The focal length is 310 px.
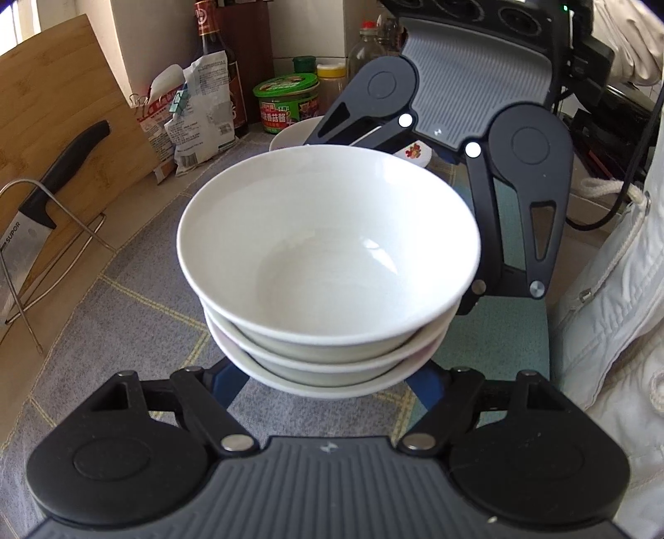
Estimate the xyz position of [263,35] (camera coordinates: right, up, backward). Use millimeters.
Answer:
(-114, 421, -401)

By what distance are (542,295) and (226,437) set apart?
12.6 cm

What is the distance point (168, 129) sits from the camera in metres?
0.34

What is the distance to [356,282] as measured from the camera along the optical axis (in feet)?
0.45

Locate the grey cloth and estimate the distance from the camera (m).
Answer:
(137, 299), 0.247 m

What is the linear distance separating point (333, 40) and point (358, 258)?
19.15 inches

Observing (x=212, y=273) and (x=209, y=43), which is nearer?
(x=212, y=273)

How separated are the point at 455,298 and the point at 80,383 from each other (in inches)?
11.06

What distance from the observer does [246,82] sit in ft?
1.37

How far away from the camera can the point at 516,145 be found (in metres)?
0.11

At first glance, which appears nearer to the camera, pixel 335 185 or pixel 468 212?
pixel 468 212

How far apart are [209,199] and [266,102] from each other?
14.72 inches

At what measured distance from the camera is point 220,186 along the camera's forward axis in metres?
0.12

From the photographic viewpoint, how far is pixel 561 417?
5.6 centimetres

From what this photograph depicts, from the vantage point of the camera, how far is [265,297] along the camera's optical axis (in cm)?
13.0

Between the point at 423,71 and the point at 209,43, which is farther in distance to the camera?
the point at 209,43

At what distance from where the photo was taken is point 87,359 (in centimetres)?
20.3

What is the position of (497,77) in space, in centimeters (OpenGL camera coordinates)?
(7.7, 9.2, -10.3)

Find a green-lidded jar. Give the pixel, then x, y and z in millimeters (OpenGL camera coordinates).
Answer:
(286,101), at (-63, 261, -399)
